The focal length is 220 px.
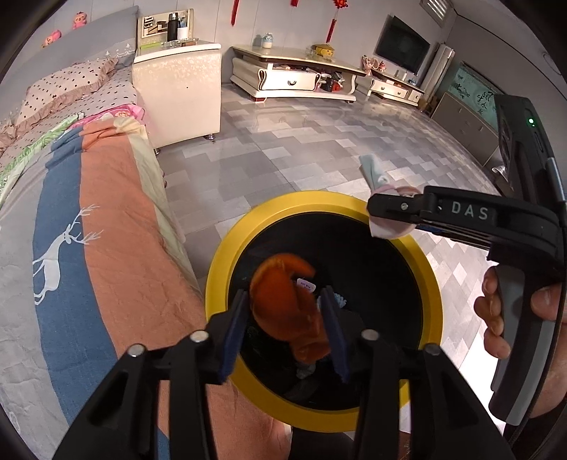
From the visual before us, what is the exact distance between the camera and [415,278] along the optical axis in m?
0.250

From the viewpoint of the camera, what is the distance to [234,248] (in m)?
0.212

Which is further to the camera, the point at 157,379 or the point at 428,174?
the point at 428,174

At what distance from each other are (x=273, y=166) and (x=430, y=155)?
6.332 feet

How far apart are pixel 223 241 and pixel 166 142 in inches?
44.84

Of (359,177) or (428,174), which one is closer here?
(359,177)

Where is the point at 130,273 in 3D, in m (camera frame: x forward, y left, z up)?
(0.200, 0.172, -0.037)

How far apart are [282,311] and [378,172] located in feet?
0.497

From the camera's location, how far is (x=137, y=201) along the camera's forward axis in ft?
0.843

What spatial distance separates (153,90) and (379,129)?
1.973 meters

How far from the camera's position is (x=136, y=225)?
0.236 m

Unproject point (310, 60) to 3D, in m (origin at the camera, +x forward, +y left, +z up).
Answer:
(1.451, -0.239, 1.631)

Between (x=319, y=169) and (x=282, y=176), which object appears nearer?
(x=282, y=176)

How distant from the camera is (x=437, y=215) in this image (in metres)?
0.098

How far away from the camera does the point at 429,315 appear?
0.213m

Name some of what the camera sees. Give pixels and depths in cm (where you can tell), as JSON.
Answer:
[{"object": "cream nightstand", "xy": [177, 96], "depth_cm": 82.0}, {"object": "orange peel", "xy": [284, 304], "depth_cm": 11.0}, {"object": "TV cabinet", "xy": [294, 74], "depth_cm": 150.7}, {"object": "striped deer-print quilt", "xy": [89, 212]}]

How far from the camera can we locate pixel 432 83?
109.74 inches

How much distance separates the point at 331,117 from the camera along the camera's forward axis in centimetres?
170.5
